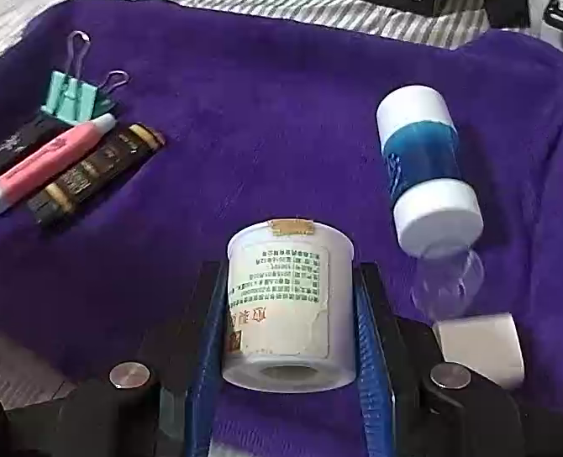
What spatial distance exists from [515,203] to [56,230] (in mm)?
221

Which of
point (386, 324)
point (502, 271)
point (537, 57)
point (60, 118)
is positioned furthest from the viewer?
point (60, 118)

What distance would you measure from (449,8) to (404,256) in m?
0.227

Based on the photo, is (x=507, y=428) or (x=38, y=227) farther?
(x=38, y=227)

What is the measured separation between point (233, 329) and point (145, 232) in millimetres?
145

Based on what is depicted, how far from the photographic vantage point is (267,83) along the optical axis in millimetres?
288

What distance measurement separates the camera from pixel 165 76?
303 millimetres

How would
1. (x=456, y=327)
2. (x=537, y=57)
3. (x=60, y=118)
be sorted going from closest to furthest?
1. (x=456, y=327)
2. (x=537, y=57)
3. (x=60, y=118)

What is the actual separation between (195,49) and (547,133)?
20.6 centimetres

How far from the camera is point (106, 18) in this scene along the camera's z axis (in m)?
0.308

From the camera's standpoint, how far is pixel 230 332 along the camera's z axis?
10.1cm

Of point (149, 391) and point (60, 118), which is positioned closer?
point (149, 391)

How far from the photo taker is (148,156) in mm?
262

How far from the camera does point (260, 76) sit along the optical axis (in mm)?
290

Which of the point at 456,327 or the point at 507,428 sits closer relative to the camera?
the point at 507,428

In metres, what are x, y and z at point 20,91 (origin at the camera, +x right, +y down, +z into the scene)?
(-0.165, -0.080, 0.288)

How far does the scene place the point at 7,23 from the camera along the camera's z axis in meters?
0.377

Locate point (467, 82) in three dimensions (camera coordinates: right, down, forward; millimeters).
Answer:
(97, -73, 248)

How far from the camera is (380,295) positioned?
103 millimetres

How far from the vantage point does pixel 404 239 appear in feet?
0.674

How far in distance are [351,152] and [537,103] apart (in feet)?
0.324

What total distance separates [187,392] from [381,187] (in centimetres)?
18.1

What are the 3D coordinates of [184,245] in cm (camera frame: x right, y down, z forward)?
(-4.3, 0.8, 23.0)
